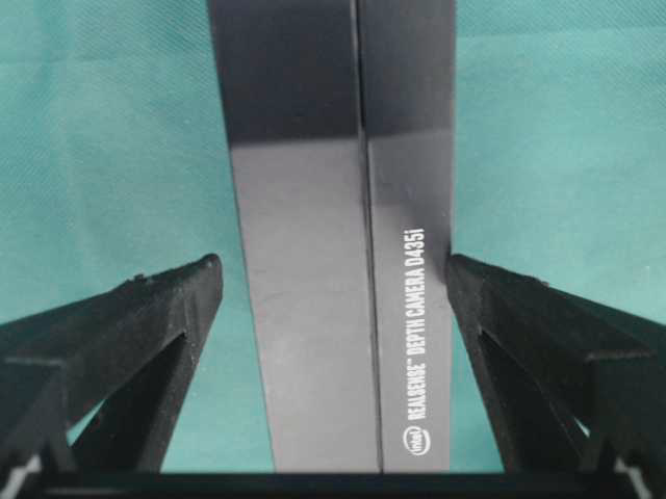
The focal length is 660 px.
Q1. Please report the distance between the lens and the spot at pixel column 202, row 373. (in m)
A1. 0.291 meters

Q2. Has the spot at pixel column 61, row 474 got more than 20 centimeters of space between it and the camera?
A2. no

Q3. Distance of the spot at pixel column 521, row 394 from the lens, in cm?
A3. 13.2 centimeters

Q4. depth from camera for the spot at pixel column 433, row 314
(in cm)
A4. 17.6 centimeters

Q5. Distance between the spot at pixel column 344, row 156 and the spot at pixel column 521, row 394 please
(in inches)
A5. 2.5 inches

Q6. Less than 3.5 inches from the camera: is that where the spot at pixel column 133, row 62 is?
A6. no

